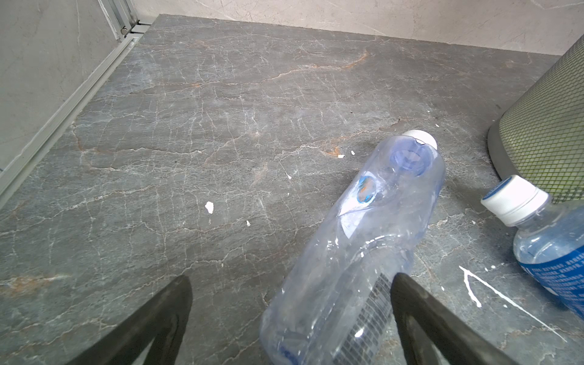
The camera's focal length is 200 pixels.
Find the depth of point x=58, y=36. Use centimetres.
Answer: 26.5 centimetres
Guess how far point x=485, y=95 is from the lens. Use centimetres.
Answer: 29.7 centimetres
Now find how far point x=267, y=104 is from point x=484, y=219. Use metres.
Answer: 0.240 metres
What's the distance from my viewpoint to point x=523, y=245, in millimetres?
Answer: 148 millimetres
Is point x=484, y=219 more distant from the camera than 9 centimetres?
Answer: yes
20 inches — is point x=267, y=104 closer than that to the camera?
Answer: yes
